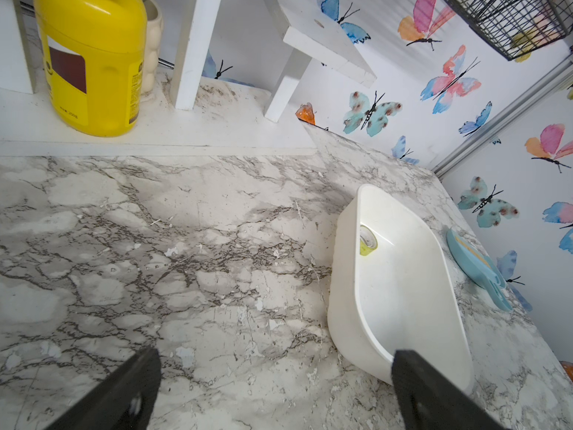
the point at (380, 313) camera range: 33 cm
the point at (137, 155) z-depth: 27 cm
the point at (169, 305) depth estimate: 21 cm
measured depth of the point at (225, 403): 19 cm
distance camera to the point at (297, 220): 35 cm
